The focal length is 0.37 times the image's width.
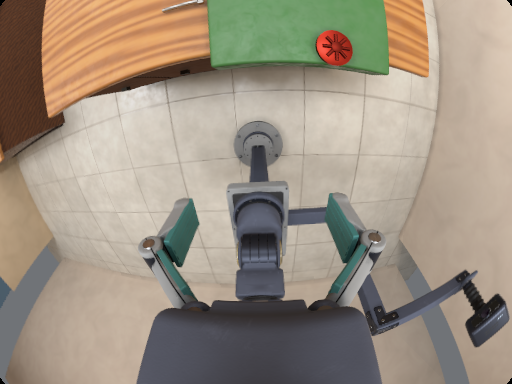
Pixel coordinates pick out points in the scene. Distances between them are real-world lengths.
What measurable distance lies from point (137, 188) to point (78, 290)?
8.448 feet

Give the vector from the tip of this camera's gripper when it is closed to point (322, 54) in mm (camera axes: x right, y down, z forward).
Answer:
(153, -336, 213)

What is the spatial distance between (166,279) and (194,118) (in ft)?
4.635

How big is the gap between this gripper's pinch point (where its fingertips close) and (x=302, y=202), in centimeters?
159.4

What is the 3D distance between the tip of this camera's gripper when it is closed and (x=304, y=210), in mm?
427

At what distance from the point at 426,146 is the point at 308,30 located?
6.197 ft

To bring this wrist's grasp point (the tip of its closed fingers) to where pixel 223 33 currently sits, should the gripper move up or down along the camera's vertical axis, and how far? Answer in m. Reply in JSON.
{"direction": "up", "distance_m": 0.386}

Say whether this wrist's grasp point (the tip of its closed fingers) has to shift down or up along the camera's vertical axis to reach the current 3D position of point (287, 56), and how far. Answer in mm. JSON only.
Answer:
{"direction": "up", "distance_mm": 332}

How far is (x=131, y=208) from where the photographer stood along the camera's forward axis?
1.728 m

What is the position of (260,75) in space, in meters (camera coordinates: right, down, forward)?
(0.031, -0.799, 1.141)

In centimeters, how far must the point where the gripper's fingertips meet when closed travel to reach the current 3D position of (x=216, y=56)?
41.7

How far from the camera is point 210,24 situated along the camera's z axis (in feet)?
1.053

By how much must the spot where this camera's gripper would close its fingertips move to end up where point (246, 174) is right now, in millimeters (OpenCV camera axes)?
(-80, -154, 1398)

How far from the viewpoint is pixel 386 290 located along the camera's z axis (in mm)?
1936

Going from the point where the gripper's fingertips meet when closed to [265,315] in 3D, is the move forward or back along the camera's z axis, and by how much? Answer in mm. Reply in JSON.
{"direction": "back", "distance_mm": 86}

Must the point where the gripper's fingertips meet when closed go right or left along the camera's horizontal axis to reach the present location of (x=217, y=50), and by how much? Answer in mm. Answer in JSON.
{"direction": "left", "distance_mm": 95}

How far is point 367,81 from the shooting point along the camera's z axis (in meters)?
1.111

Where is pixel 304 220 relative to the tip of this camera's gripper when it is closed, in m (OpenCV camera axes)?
(0.138, 0.071, 0.404)

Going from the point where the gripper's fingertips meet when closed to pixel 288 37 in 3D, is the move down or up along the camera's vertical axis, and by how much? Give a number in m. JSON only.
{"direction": "up", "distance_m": 0.376}

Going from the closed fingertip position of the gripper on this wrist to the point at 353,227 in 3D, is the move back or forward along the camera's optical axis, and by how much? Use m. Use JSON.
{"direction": "back", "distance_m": 0.040}
